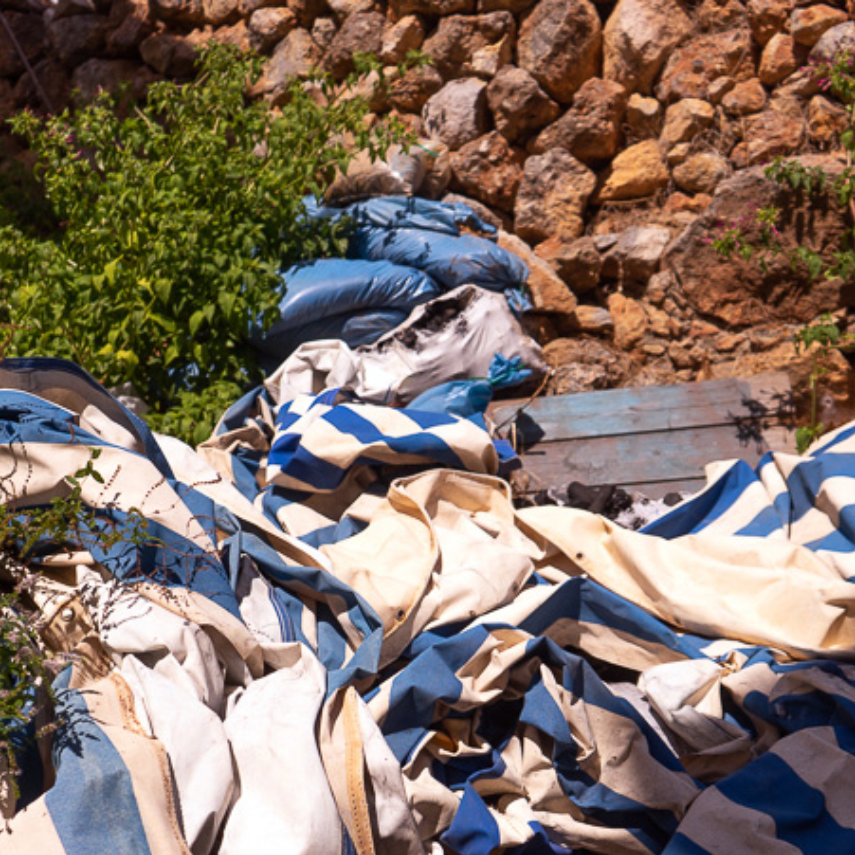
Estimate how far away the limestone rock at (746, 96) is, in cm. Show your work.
Edge pixels: (720, 102), (767, 102)
Actual span ≈ 16.5 cm
Span in pixels = 767 - 720 = 47 px
Focal length ≈ 1040 px
Depth = focal length × actual span / span in pixels = 1040 × 16.5 / 47 = 365.1 cm
